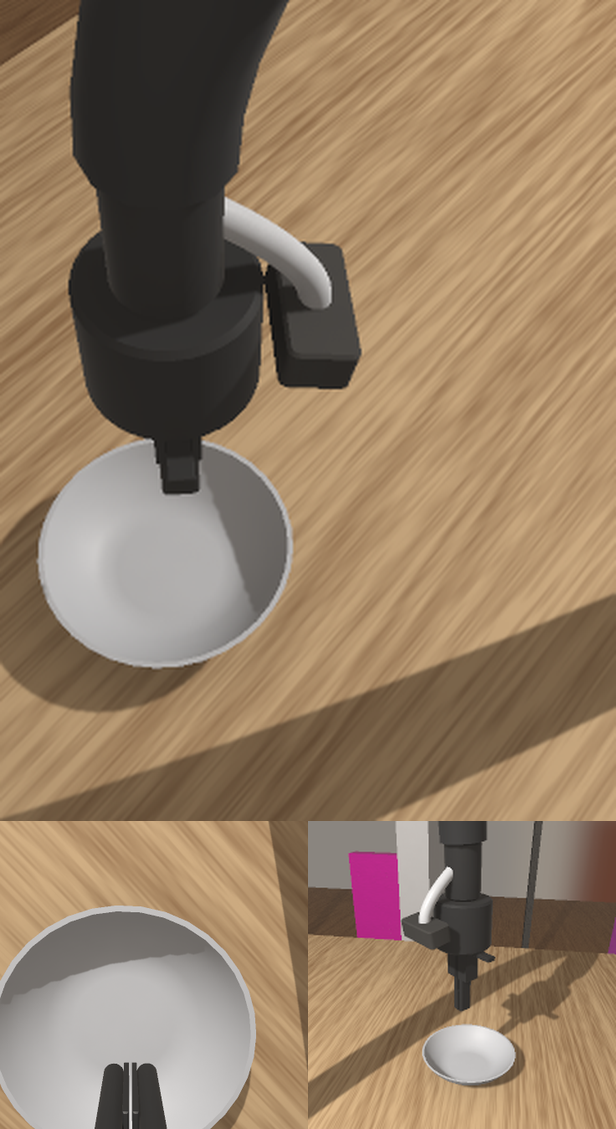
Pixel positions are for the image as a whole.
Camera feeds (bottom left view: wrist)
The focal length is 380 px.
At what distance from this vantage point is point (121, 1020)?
235mm

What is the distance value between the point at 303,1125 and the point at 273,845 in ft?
0.603

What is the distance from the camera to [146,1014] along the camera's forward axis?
0.772 ft

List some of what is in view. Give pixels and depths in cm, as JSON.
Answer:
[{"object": "bowl", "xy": [119, 1015], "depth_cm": 23.4}]

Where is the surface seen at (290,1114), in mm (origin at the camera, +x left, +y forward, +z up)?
(-92, 259, -94)

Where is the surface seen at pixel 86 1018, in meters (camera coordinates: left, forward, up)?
(0.042, 0.233, -0.027)

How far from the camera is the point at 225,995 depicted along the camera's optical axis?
0.218 metres

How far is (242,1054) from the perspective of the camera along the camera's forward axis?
0.217 meters

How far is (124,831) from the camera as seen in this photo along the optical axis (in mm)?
219

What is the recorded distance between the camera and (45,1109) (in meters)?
0.220

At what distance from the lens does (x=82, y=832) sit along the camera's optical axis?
0.713ft

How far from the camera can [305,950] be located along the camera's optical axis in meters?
0.239
